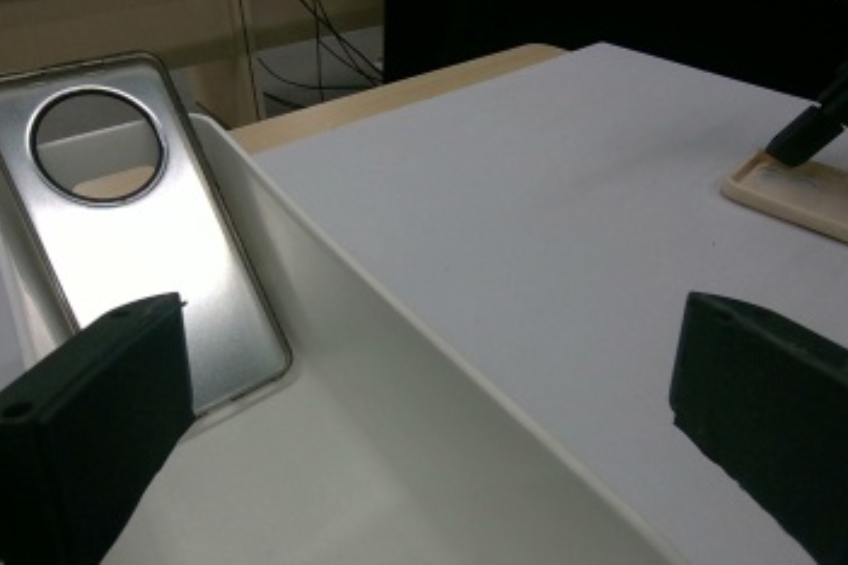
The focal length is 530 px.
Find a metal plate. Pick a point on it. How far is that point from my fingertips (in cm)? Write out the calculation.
Where the fingertips would meet: pixel (433, 310), depth: about 11.4 cm
Metal plate: pixel (134, 245), depth: about 23.1 cm
Ahead = object depth - fingertip depth = 23.1 - 11.4 = 11.7 cm
Right of the fingertips: about -12.2 cm
Down from the fingertips: about -2.1 cm
Total distance = sqrt(ahead^2 + right^2 + down^2) = sqrt(11.7^2 + (-12.2)^2 + (-2.1)^2) = 17.0 cm
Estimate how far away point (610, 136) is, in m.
0.451
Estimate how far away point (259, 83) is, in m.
1.724
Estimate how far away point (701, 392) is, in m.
0.087
